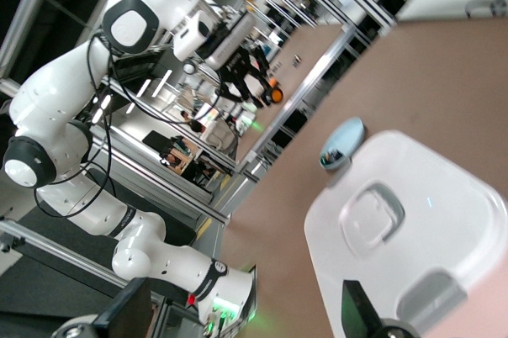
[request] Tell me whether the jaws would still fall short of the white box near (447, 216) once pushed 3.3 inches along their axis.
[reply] Yes
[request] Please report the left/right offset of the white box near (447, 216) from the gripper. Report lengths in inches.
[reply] Just about 7.7 inches to the right.
